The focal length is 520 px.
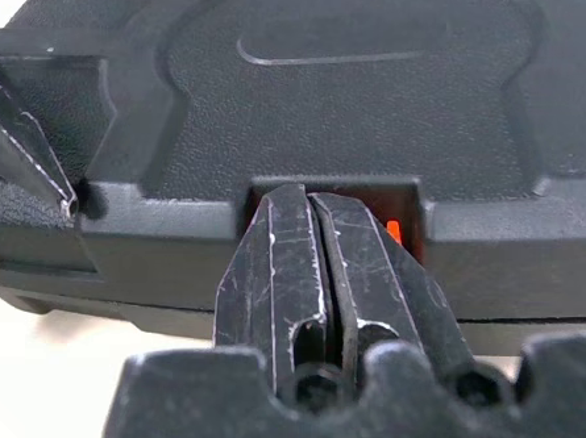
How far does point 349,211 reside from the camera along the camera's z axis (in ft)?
0.31

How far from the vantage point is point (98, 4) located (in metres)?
0.17

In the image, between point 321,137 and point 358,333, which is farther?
point 321,137

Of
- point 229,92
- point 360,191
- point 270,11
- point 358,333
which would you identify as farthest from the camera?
point 270,11

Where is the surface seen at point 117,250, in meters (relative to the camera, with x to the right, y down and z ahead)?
(-0.039, 0.007, 0.114)

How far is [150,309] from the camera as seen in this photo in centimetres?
13.6

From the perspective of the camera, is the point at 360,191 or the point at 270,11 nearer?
the point at 360,191

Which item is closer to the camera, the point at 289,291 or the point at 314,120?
the point at 289,291

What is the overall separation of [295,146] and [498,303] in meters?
0.06

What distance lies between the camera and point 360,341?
62mm

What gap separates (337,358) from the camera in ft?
0.22

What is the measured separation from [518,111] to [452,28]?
1.43 inches

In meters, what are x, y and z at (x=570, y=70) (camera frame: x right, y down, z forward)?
(0.064, -0.034, 0.119)

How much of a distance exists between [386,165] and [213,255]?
40 millimetres

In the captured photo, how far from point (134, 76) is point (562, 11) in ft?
0.37

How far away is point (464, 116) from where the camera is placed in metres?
0.11

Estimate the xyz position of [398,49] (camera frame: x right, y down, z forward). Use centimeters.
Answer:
(2.7, -4.4, 13.2)

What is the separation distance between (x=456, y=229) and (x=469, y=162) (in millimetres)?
16

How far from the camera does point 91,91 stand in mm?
134

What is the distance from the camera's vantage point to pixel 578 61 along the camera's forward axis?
12.1 cm

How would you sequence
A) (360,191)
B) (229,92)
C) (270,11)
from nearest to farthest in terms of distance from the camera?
1. (360,191)
2. (229,92)
3. (270,11)

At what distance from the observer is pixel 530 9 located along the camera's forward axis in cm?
13.7

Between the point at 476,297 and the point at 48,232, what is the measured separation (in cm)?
9.6
